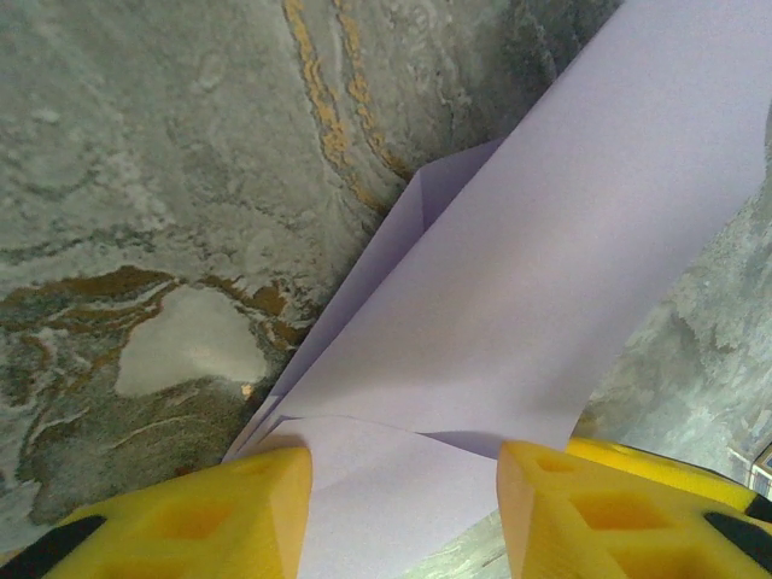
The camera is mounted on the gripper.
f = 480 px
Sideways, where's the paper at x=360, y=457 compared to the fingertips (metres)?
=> Left by 0.008 m
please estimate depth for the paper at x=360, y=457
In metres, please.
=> Approximately 0.098 m
